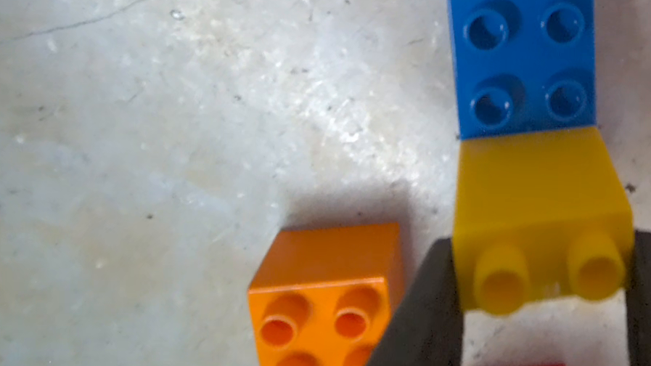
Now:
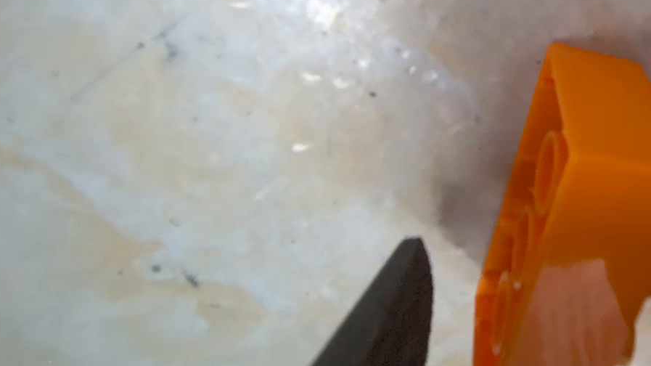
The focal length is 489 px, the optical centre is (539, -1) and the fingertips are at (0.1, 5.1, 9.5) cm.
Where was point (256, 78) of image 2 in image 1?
[58, 216]
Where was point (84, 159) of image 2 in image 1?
out of view
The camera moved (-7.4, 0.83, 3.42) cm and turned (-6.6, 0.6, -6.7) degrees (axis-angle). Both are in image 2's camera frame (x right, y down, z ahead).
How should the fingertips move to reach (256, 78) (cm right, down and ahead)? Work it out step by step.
In image 1: (58, 216)
Lens distortion: small
Without the rotation = (58, 216) rotated by (6.6, -0.6, 6.7) degrees = (47, 98)
Shift in x = 47 - 256 = -209 px
Pixels from centre = 47 - 539 = -492 px
Depth = (focal length * move right - pixels from centre * move ahead) / shift = (489 * (-7.4) - (-492) * 3.42) / (-209) = (-3618.6 - (-1682.64)) / (-209) = -1935.96 / (-209) = 9.3 cm
Right of the camera = (x - centre x) * depth / focal length = (256 - 539) * 9.3 / 489 = -5.4 cm
Down from the camera = (y - centre y) * depth / focal length = (78 - (-1)) * 9.3 / 489 = 1.5 cm
From the fingertips = (right, down, depth) - fingertips = (-5.4, 1.5, 9.3) - (0.1, 5.1, 9.5) = (-5.5, -3.6, -0.2) cm
Between the fingers? no
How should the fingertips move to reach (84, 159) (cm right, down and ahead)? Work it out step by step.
In image 1: out of view, so can't triangulate
Estimated depth: about 9.4 cm
Right of the camera: about -8.8 cm
Down from the camera: about 2.9 cm
From the fingertips = (right, down, depth) - fingertips = (-8.8, 2.9, 9.4) - (0.1, 5.1, 9.5) = (-8.9, -2.2, -0.1) cm
Between the fingers? no
